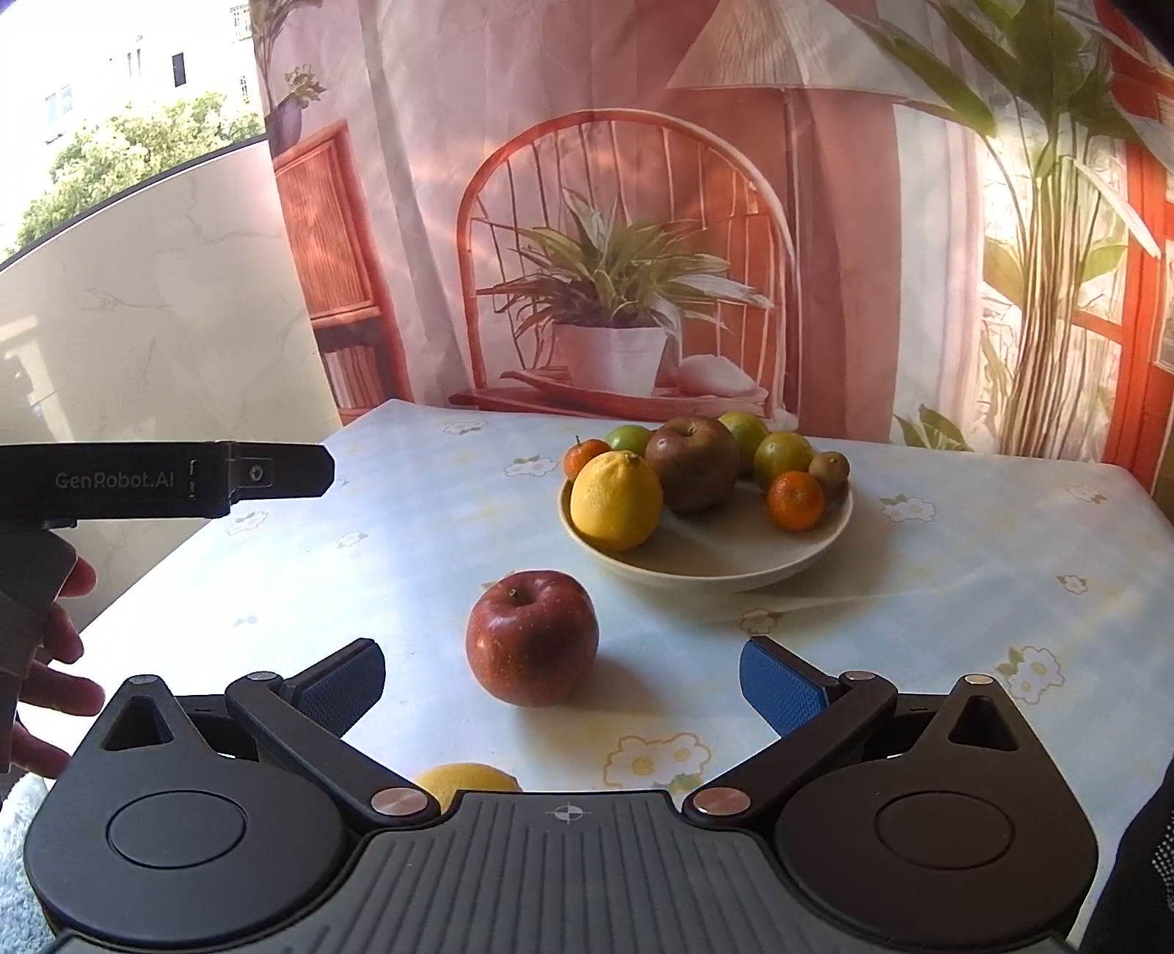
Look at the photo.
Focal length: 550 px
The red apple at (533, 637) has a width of 5.9 cm.
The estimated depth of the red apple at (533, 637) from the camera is 22.4 cm.
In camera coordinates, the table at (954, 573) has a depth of 27.4 cm.
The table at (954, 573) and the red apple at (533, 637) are 26.0 cm apart.
